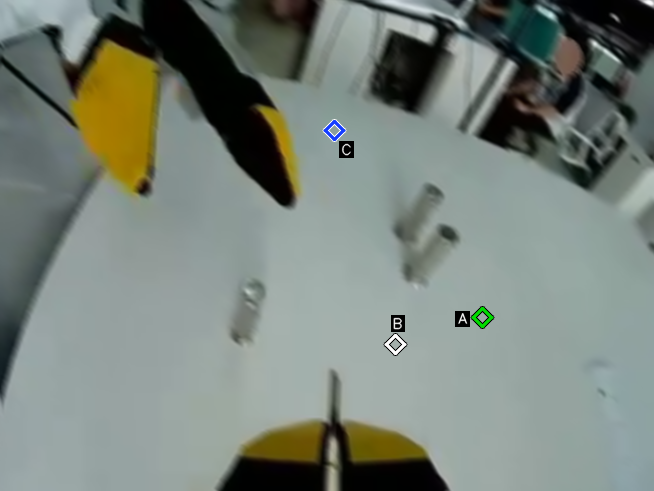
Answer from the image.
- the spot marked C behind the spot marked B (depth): 0.183 meters
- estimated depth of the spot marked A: 0.320 meters
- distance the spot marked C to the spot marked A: 0.300 meters
